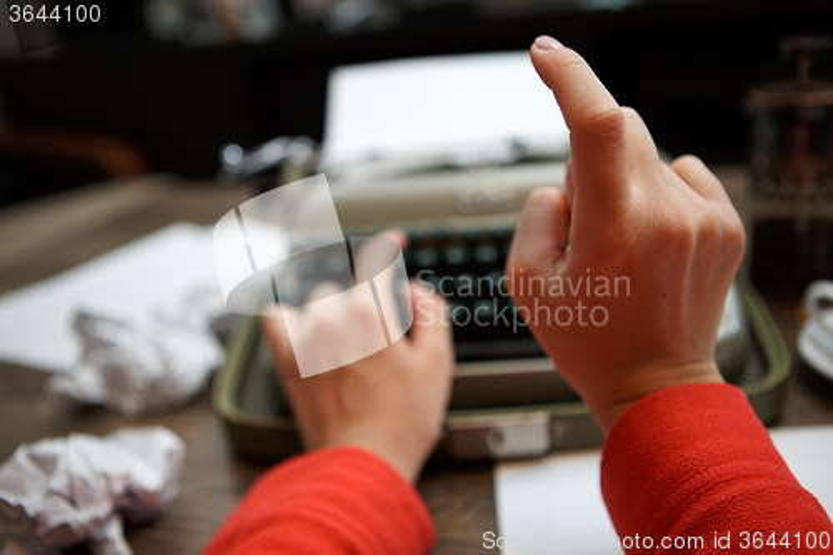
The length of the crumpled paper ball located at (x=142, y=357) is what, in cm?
11
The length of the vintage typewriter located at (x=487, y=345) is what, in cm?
32
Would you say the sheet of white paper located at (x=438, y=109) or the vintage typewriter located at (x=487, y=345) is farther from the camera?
sheet of white paper
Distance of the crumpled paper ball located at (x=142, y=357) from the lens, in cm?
53
